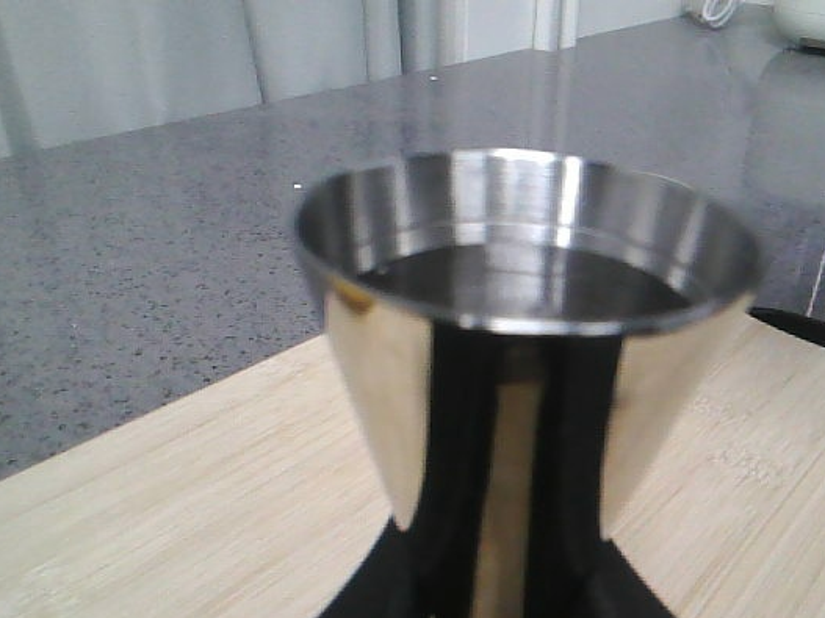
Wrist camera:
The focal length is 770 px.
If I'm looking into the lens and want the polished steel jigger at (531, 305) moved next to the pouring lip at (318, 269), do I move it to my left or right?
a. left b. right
b
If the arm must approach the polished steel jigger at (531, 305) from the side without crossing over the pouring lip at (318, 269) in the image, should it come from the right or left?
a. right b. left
a
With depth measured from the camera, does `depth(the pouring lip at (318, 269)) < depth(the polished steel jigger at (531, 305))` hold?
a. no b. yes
b
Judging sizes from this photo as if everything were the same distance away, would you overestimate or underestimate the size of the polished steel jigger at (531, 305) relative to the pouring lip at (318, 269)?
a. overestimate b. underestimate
b
